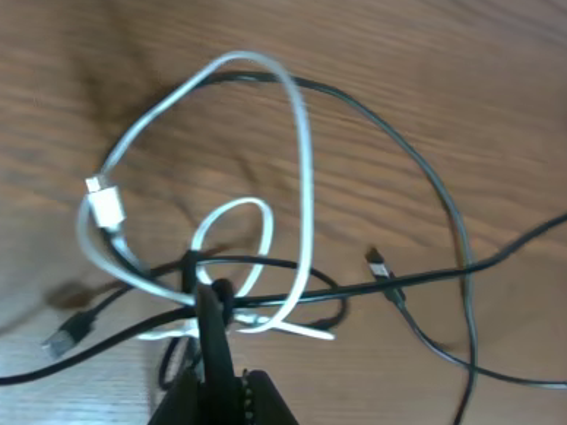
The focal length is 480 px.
(1) How far into the scene is the point at x=345, y=380, counting from the camera? Use cm. Tell me briefly.
Solution: It's 36.7 cm away.
(2) How far into the scene is the point at x=60, y=247, counting from the camera? Use cm. Tell me briefly.
Solution: It's 27.5 cm away.
(3) How far into the scene is the point at x=205, y=266, counting from the camera? Use cm. Tell me briefly.
Solution: It's 31.5 cm away.
(4) How far into the scene is the point at x=444, y=330, counting from the camera? Use cm. Tell me briefly.
Solution: It's 41.0 cm away.
